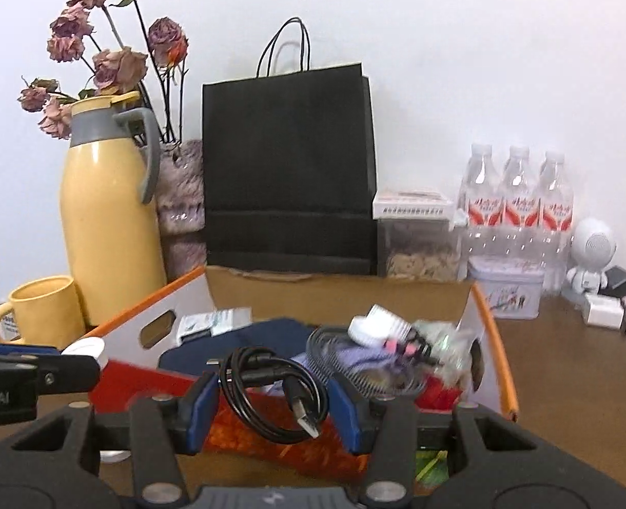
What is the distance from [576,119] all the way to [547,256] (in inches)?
9.09

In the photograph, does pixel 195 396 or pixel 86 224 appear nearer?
pixel 195 396

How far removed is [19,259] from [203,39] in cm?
81.8

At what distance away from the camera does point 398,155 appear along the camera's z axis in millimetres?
578

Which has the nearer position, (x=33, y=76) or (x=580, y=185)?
(x=580, y=185)

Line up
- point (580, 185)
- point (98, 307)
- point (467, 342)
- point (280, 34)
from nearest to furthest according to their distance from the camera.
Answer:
point (467, 342) < point (98, 307) < point (580, 185) < point (280, 34)

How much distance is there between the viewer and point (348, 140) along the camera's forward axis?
18.85 inches

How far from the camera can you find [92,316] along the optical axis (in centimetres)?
44.6

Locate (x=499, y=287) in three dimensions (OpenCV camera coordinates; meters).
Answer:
(0.241, 0.038, 0.453)

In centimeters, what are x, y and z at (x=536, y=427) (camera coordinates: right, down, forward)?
(19.0, 13.6, 25.4)

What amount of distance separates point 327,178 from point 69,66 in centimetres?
69.3

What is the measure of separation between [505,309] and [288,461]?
0.36 meters

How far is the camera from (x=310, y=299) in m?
0.43

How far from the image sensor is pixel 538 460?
5.7 cm

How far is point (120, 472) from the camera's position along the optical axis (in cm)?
21.5

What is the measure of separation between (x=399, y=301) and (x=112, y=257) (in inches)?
13.85

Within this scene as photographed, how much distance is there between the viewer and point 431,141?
0.56 m

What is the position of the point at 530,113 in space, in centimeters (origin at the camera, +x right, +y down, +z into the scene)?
(34.3, -22.6, 50.3)

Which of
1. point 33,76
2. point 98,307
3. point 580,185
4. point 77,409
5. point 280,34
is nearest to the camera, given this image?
point 77,409

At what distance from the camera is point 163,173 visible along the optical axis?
54.3 cm

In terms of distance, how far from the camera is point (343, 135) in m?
0.48

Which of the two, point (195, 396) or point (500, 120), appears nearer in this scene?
point (195, 396)

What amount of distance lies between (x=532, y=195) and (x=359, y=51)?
1.122 ft
